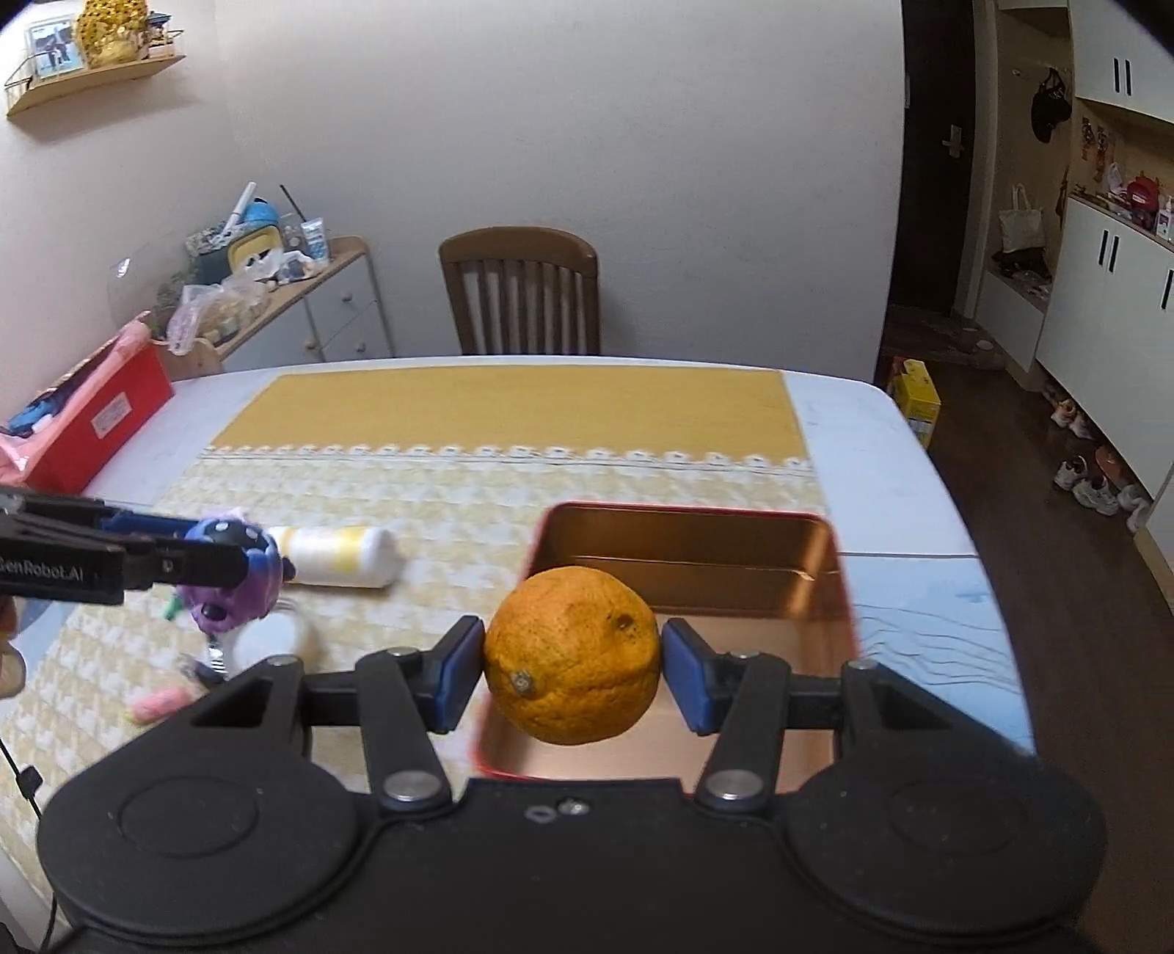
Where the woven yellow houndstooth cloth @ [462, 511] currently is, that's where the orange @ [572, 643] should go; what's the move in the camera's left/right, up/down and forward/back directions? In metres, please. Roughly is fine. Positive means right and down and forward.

[-0.09, -0.02, +0.33]

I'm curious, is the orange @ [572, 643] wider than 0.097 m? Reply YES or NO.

NO

